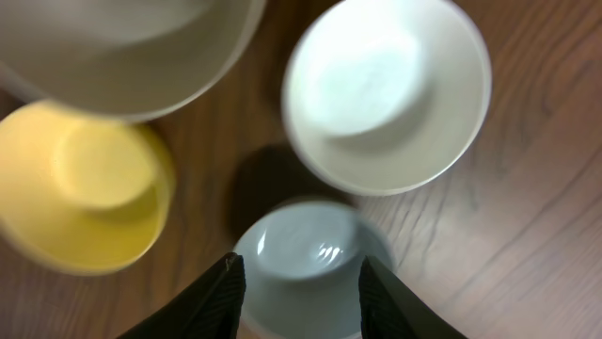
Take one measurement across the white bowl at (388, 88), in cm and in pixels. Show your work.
True size ≈ 12.7 cm
Opposite edges: (283, 97), (489, 97)
Apparent size = 489 - 283 = 206 px
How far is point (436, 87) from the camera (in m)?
0.218
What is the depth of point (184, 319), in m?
0.063
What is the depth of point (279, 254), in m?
0.260
